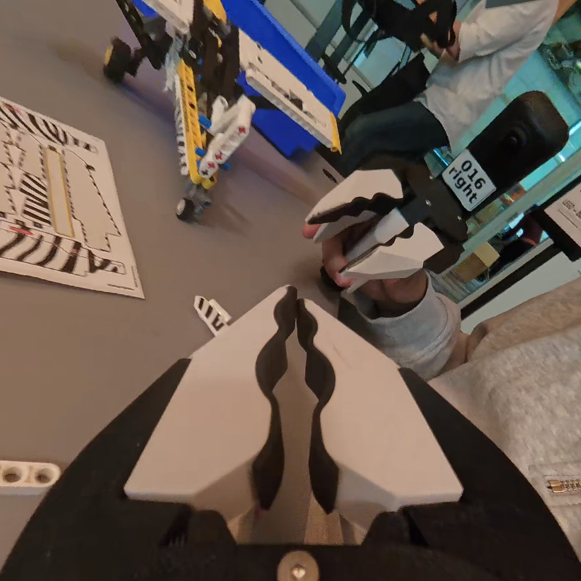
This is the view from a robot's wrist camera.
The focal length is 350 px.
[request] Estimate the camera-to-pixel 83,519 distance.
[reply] 2.3 inches, roughly.
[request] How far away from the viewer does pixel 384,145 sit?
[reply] Roughly 78.6 inches from the viewpoint.
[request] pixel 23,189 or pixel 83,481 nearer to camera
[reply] pixel 83,481
